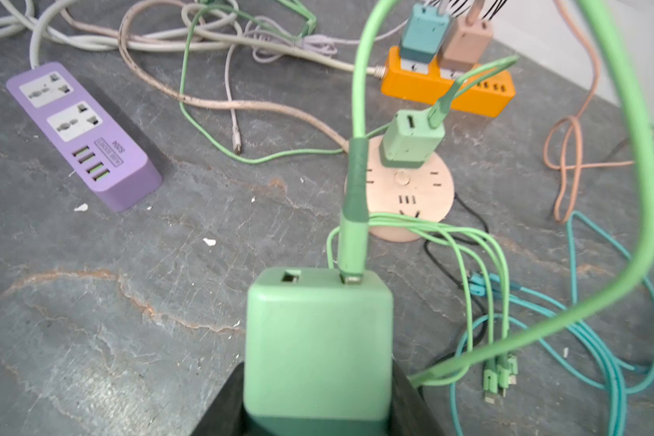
**Question:** A gripper sweeps horizontally across the image from the right edge to the left edge. Which does it pass first, the purple power strip or the round beige socket?
**Answer:** The round beige socket.

**Question:** If the wrist rolled 180 degrees so the camera is upside down, would the purple power strip show up to the left or right of the round beige socket?
**Answer:** Right.

**Question:** Is the teal adapter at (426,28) closer to the left or right edge of the photo?
**Answer:** Right.

**Question:** If the camera swivels sideways, in which direction, right or left, does the teal adapter get centred before it is lost?
**Answer:** Right.

